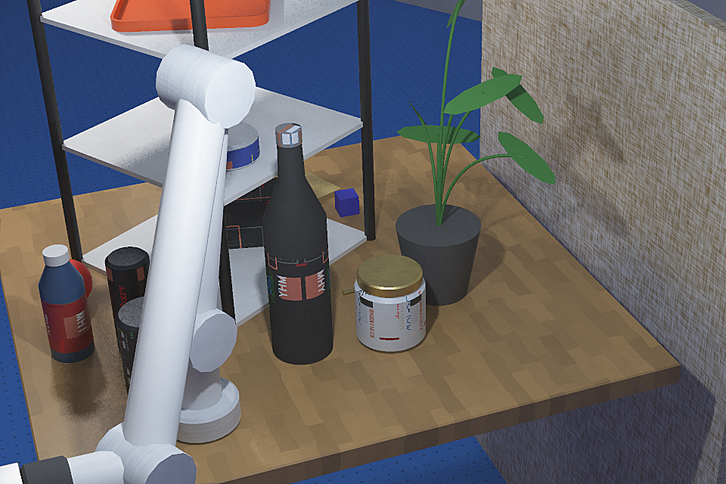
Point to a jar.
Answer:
(390, 303)

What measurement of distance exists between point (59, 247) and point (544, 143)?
0.777m

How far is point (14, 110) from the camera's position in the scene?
391.3 cm

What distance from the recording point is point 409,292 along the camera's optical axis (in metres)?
1.503

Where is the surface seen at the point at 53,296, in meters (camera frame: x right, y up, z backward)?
(-0.371, -0.065, -1.493)

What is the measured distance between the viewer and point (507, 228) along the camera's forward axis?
1.797 metres

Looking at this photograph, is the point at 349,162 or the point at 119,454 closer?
the point at 119,454

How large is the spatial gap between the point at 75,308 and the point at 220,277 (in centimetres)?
17.9

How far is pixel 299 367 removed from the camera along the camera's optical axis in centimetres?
152.1

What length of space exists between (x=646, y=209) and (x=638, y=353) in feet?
0.731

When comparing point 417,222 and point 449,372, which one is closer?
point 449,372

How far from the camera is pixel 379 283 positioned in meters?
1.502

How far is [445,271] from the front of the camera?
1.591 meters

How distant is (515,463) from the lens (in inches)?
90.26

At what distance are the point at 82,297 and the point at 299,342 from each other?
269 mm

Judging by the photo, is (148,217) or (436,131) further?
(148,217)

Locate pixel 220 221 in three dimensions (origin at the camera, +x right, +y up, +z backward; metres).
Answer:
(-0.151, 0.022, -1.317)

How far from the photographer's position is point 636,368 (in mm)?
1498
